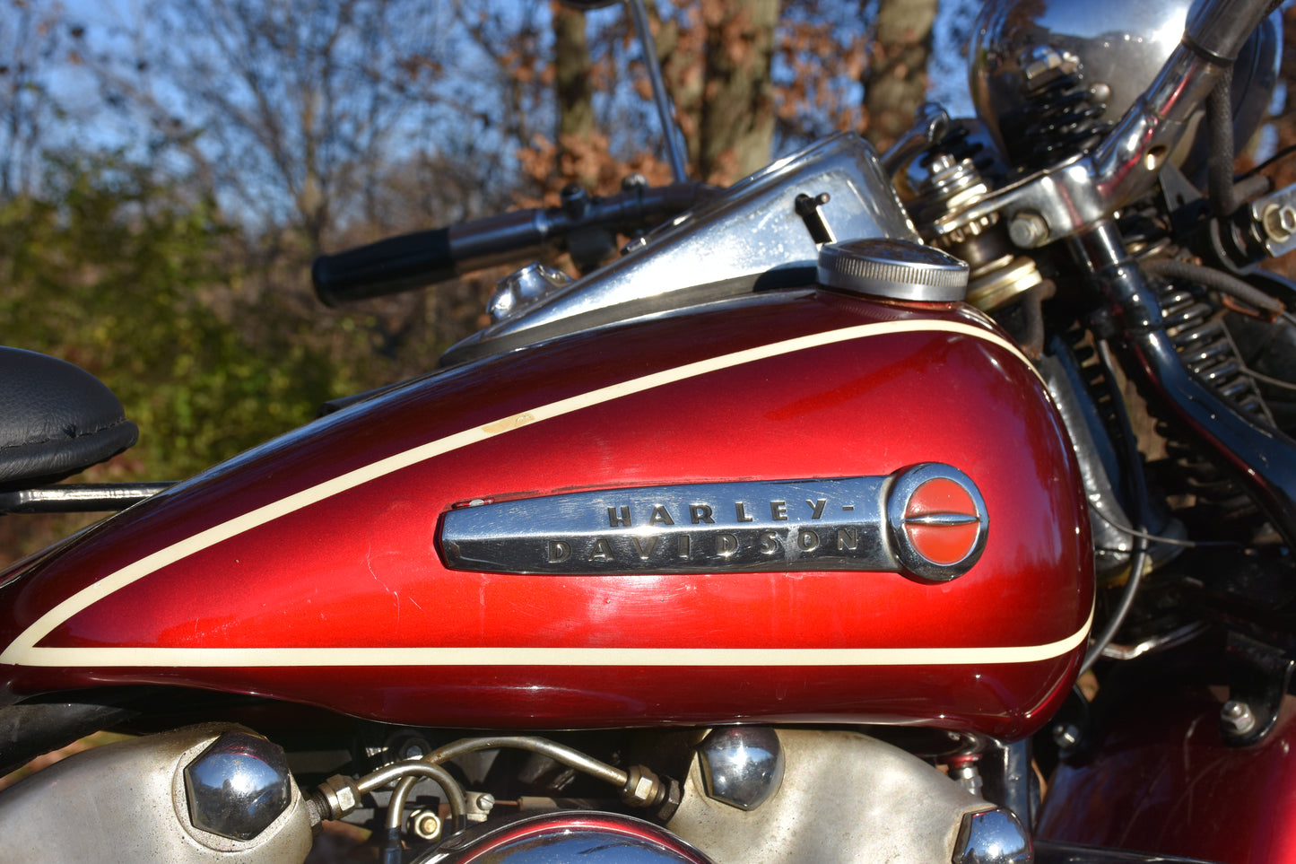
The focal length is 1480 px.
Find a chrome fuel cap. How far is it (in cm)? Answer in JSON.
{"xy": [893, 270], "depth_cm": 68.0}
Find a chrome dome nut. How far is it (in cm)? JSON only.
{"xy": [238, 786], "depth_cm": 60.9}
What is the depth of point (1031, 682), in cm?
67.8
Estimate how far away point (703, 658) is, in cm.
62.6
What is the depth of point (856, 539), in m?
0.630
